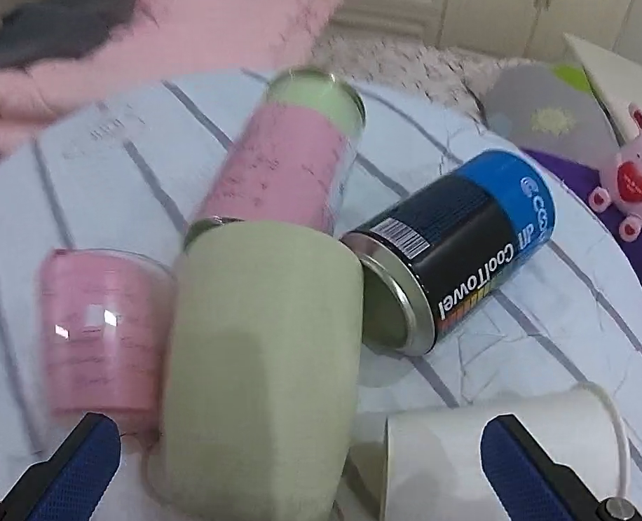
Query: I'd like the distance from the camera to point <549, 5>. Give it in mm. A rough figure will do. Just the number.
Result: 1392
Query: Distance from camera to point <6, 218> minus distance to point <397, 318>: what is it? Give it in mm. A rough figure will do. Just the number.
Result: 72
Query: Does point <580, 120> fall at a range of less than 1600mm from the camera? True or false?
Result: True
Query: I'd like the distance from the camera to point <105, 183>. Give it in mm. A rough figure will do. Just the number.
Result: 269
